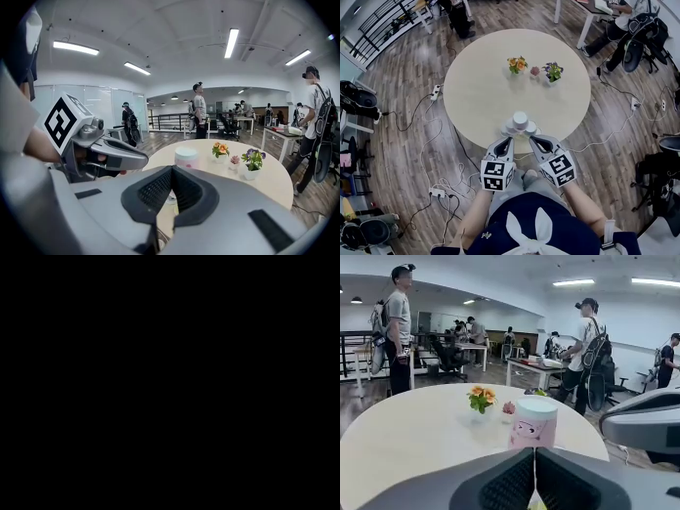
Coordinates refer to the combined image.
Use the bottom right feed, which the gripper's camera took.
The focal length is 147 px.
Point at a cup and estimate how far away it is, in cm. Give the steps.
Position in the image: (534, 423)
Edge pixels: (512, 421), (556, 426)
Span in pixels = sqrt((556 - 512)**2 + (426 - 421)**2) = 44 px
Real span ~ 5.3 cm
Depth = focal length * real span / span in pixels = 147 * 5.3 / 44 = 17.7 cm
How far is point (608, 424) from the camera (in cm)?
11.6
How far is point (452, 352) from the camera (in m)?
3.078
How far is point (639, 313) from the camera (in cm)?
356.2
